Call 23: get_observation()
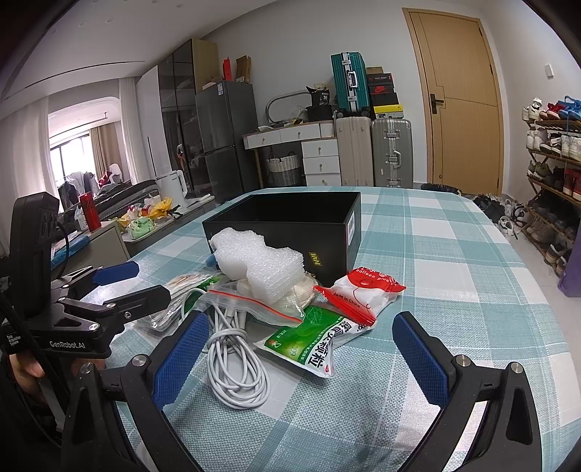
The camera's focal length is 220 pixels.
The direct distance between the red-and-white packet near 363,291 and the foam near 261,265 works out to 9.0 centimeters.
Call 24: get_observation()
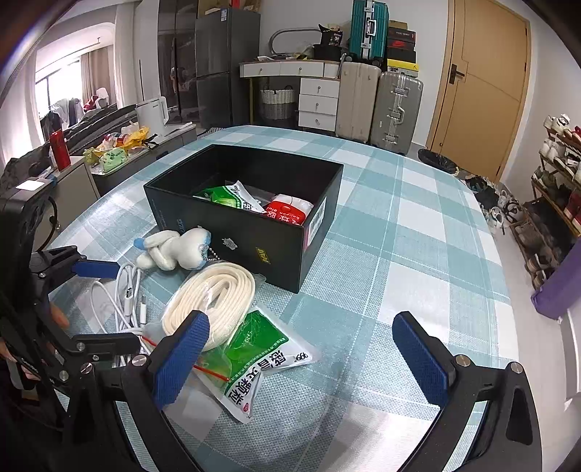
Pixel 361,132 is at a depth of 163.2 centimeters.
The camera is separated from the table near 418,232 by 26.7 centimeters.
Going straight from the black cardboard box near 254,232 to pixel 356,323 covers 11.0 centimeters.
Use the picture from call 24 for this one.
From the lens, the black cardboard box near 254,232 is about 16.2 centimeters away.
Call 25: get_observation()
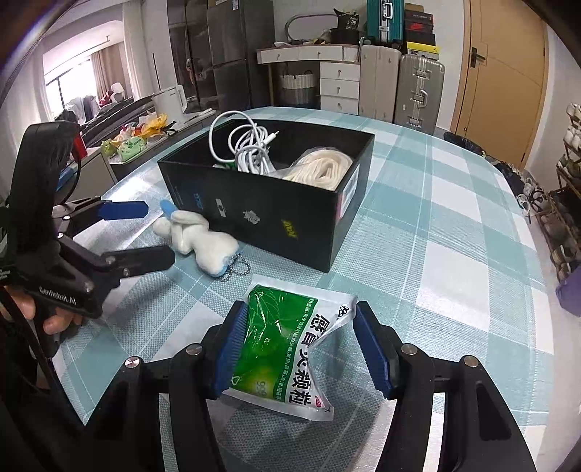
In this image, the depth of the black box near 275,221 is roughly 15.6 centimeters.
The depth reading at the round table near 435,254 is 18.2 centimeters.
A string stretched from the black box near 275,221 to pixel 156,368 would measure 12.0 centimeters.
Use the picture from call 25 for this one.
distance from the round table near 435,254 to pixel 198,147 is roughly 26.6 centimeters
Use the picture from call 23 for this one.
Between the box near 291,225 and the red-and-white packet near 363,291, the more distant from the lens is the box.
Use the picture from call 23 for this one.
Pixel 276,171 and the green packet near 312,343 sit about 217.2 centimeters from each other.
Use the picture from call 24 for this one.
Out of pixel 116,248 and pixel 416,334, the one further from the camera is pixel 116,248.
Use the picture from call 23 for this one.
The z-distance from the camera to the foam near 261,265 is 15.1 centimeters.
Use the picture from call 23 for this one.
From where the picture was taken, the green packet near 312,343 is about 15.3 centimeters away.
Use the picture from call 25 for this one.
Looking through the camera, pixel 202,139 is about 20.6 centimeters away.
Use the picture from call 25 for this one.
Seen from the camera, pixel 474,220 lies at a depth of 21.4 centimeters.
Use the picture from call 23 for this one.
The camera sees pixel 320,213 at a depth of 32.3 centimeters.
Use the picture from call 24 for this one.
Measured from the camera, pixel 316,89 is 151.7 centimeters away.
